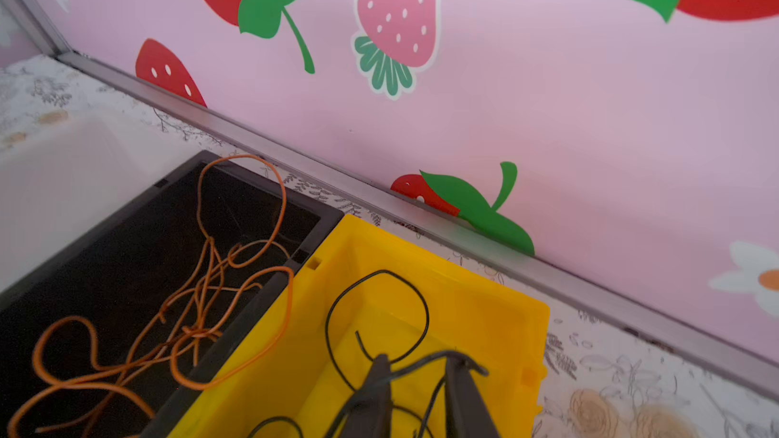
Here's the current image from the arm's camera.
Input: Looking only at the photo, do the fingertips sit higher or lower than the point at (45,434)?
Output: higher
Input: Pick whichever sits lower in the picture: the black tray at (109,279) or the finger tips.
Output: the finger tips
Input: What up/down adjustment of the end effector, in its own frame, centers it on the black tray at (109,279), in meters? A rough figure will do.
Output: 0.04m down
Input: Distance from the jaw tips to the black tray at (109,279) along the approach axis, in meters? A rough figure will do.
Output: approx. 0.09m
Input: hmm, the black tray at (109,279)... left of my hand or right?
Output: left
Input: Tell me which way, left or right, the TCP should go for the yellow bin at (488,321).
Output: right
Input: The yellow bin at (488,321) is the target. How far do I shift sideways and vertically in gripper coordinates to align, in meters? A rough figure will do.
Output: 0.04m right; 0.05m down
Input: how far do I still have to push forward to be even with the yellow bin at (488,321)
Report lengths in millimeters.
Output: approx. 61mm
